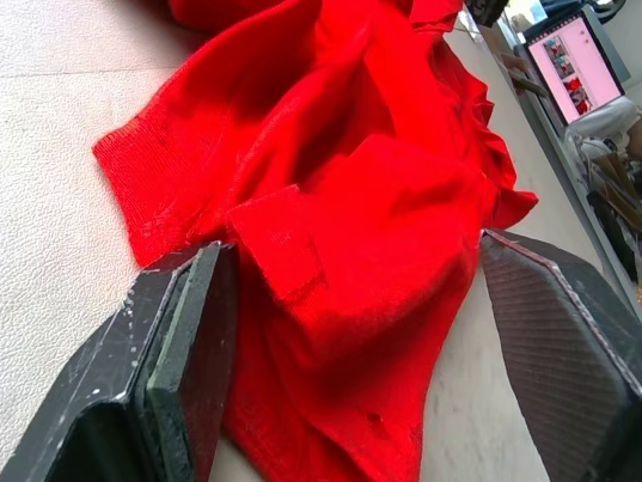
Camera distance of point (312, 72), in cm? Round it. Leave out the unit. 14
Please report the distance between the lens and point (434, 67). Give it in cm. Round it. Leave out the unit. 31
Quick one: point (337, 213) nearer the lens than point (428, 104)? Yes.
